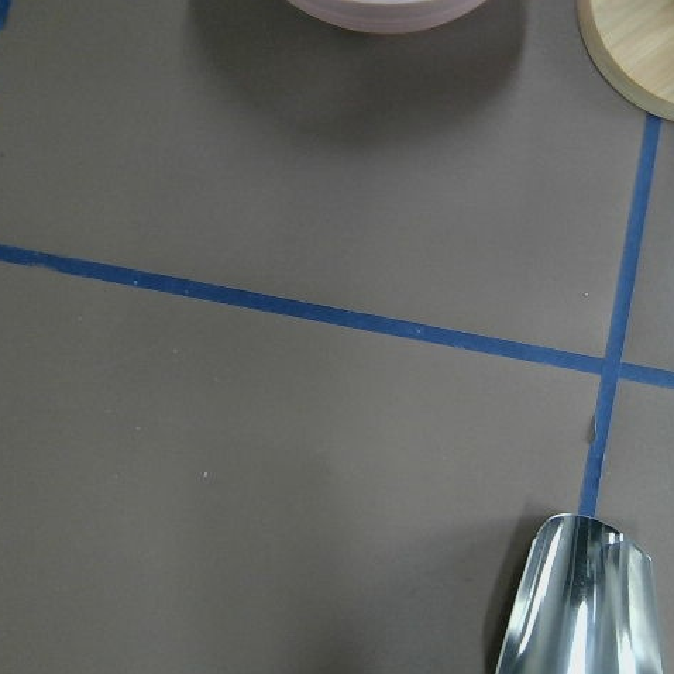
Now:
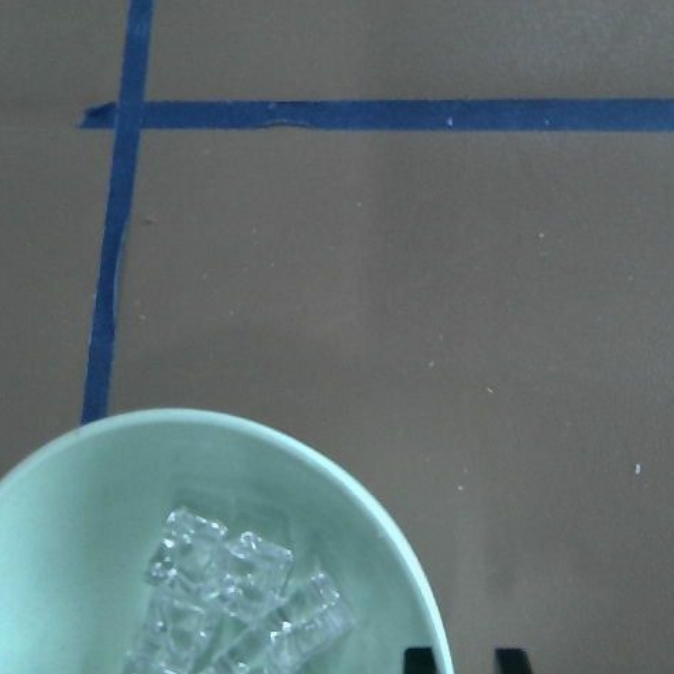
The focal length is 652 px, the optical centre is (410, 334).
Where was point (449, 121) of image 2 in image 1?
[135, 282]
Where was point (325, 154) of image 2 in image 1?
[63, 287]
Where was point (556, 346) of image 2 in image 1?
[174, 409]
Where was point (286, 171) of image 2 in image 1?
[40, 293]
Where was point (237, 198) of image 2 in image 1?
[8, 303]
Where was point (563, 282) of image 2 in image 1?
[182, 377]
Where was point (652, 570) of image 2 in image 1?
[204, 525]
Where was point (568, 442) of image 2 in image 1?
[173, 458]
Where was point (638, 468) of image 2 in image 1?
[205, 475]
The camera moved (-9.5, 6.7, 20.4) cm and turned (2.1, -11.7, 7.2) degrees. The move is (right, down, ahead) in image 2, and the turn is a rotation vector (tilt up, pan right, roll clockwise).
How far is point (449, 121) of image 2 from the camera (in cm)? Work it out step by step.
Same point in image 1: (135, 282)
Lens distortion: small
Corrected for the turn = (135, 282) rotated by (-2.1, 11.7, -7.2) degrees = (279, 333)
Disparity in y = 333 - 121 = 212 px
Pixels from centre = 333 - 334 = -1 px
Depth = (focal length * move down - pixels from centre * move ahead) / disparity = (652 * 6.7 - (-1) * 20.4) / 212 = (4368.4 - (-20.4)) / 212 = 4388.8 / 212 = 20.7 cm
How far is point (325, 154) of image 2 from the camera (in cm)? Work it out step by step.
Same point in image 1: (63, 287)
Lens distortion: small
Corrected for the turn = (63, 287) rotated by (-2.1, 11.7, -7.2) degrees = (218, 346)
Disparity in y = 346 - 154 = 192 px
Pixels from centre = 346 - 334 = 12 px
Depth = (focal length * move down - pixels from centre * move ahead) / disparity = (652 * 6.7 - 12 * 20.4) / 192 = (4368.4 - 244.8) / 192 = 4123.6 / 192 = 21.5 cm
